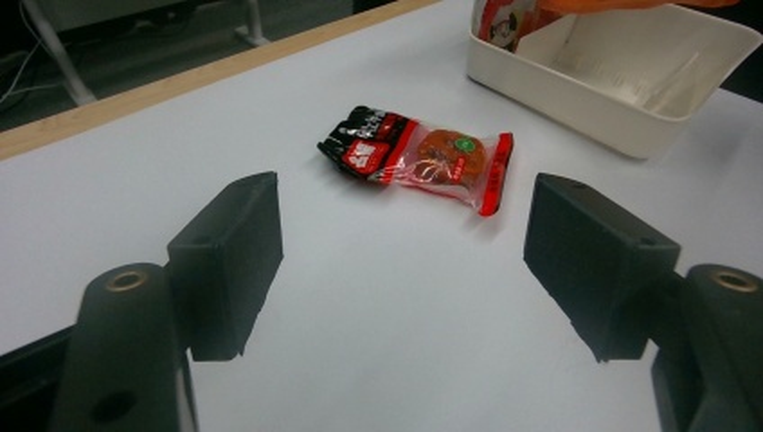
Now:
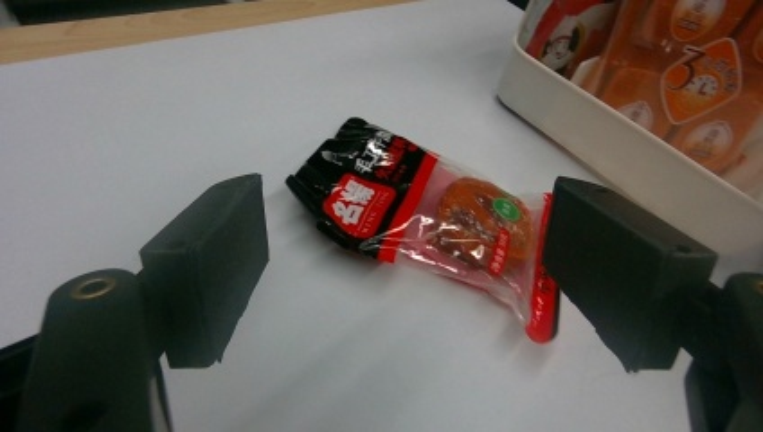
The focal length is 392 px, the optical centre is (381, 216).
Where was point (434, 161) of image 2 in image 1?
[415, 124]
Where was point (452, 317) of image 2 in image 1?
[433, 215]
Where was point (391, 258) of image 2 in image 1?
[389, 182]
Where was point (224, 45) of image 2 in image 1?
[265, 74]
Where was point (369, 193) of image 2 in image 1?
[372, 148]
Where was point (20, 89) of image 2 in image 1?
[153, 121]
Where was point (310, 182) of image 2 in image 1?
[333, 146]
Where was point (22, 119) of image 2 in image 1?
[159, 138]
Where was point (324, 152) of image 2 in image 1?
[341, 128]
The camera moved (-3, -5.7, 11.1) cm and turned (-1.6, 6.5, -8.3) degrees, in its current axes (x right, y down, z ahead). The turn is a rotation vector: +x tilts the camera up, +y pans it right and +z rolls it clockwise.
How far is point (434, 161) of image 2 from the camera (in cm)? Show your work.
Match in image 1: (415, 124)
Lens distortion: small
Without the rotation = (415, 124) rotated by (1.6, -6.5, 8.3) degrees = (384, 116)
Parallax in x = 384 - 434 = -50 px
Pixels from centre = 384 - 381 = 3 px
Depth = (focal length × move right - pixels from centre × move ahead) / parallax = (392 × (-3) - 3 × 11.1) / (-50) = (-1176 - 33.3) / (-50) = -1209.3 / (-50) = 24.2 cm
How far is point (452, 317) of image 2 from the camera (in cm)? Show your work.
Match in image 1: (433, 215)
Lens distortion: small
Without the rotation = (433, 215) rotated by (1.6, -6.5, 8.3) degrees = (389, 208)
Parallax in y = 208 - 317 = -109 px
Pixels from centre = 208 - 216 = -8 px
Depth = (focal length × move down - pixels from centre × move ahead) / parallax = (392 × (-5.7) - (-8) × 11.1) / (-109) = (-2234.4 - (-88.8)) / (-109) = -2145.6 / (-109) = 19.7 cm
